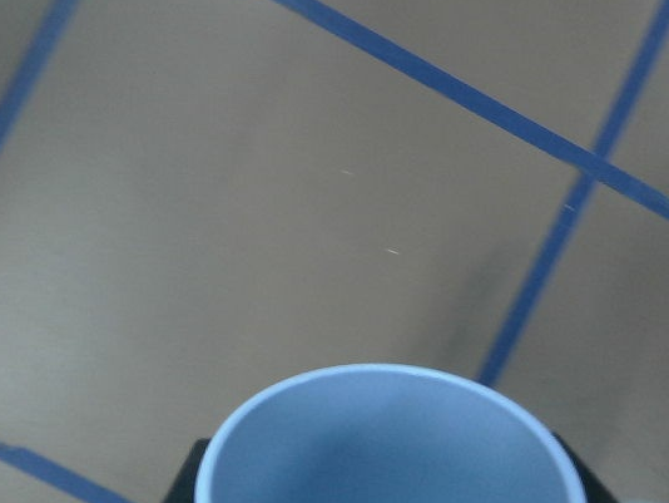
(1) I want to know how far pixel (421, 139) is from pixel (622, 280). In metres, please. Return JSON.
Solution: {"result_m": 0.116}
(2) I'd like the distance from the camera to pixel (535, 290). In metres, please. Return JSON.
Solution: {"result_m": 0.273}
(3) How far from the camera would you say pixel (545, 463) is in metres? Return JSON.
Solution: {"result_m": 0.138}
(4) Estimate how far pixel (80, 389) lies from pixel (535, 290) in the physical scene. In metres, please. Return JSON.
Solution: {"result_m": 0.211}
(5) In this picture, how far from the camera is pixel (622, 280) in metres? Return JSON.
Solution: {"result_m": 0.276}
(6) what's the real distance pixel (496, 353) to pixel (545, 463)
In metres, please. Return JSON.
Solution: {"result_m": 0.136}
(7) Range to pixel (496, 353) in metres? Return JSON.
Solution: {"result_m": 0.272}
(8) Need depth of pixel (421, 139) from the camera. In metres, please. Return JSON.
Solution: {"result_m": 0.267}
